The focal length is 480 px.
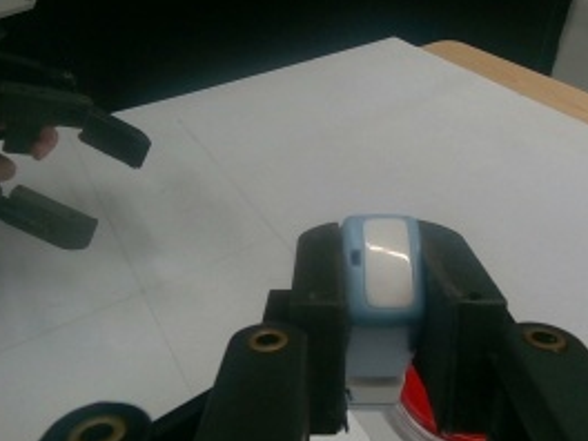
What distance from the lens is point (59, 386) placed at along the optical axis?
25.1 centimetres

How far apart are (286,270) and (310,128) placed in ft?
0.583

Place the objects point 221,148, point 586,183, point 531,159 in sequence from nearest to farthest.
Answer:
point 586,183, point 531,159, point 221,148

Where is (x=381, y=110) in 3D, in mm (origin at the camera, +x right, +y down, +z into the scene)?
(83, -103, 452)

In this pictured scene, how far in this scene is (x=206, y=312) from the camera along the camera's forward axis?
0.921 ft

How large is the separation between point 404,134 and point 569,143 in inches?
5.38

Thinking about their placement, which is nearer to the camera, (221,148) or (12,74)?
(12,74)

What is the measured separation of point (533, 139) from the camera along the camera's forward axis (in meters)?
0.395

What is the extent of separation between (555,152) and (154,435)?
1.309 ft

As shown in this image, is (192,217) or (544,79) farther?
(544,79)

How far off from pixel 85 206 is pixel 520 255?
0.307 metres

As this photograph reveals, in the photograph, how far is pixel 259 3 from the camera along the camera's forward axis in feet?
2.220

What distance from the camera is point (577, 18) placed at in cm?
146.7

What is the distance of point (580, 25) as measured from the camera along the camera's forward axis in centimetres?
146.8

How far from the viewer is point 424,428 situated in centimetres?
20.2

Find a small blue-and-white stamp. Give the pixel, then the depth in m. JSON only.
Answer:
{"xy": [381, 261], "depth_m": 0.090}

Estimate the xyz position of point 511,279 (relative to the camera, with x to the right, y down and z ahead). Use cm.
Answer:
(13.0, 3.5, 27.7)

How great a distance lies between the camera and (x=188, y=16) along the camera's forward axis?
2.037 ft
